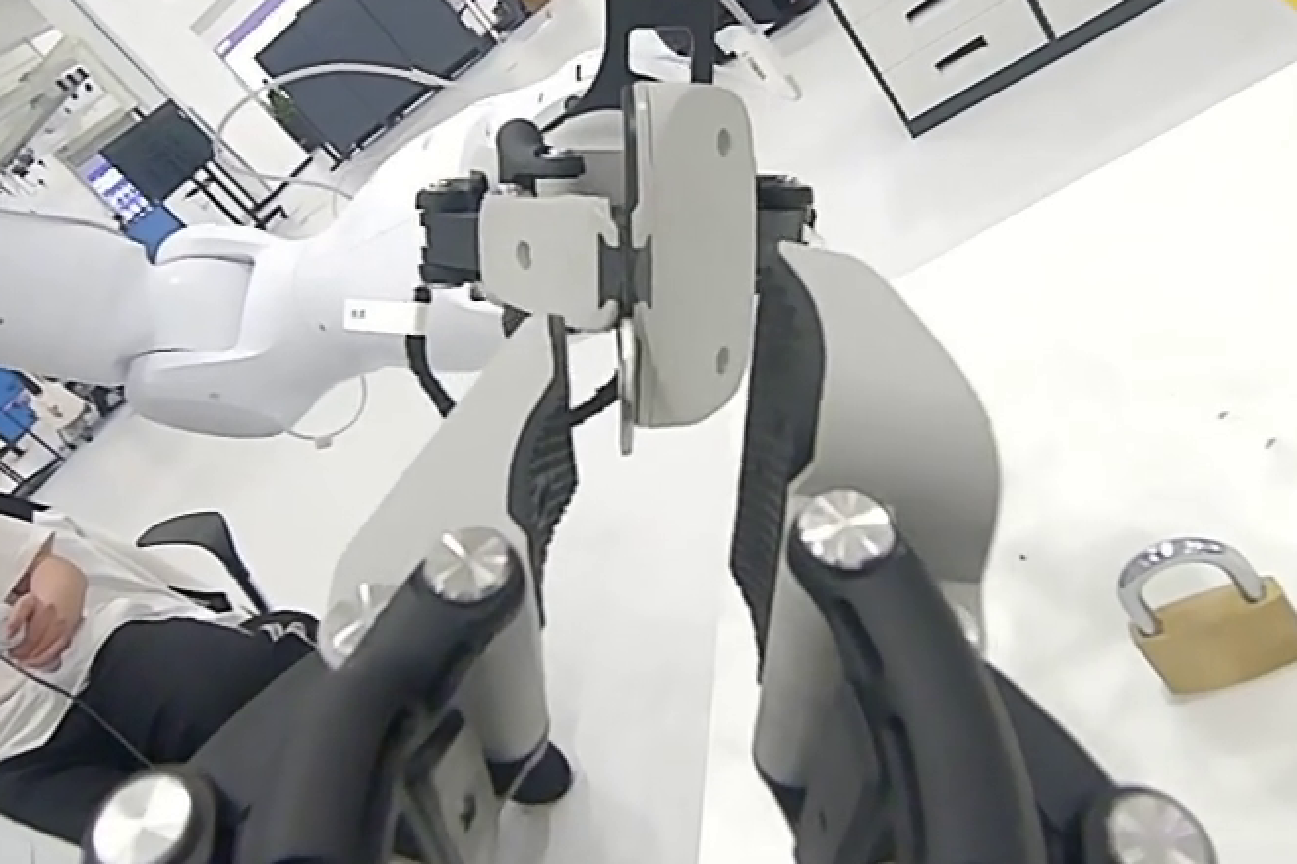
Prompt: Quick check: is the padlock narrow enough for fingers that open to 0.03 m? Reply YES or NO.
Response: NO

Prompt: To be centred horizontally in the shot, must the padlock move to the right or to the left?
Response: Left

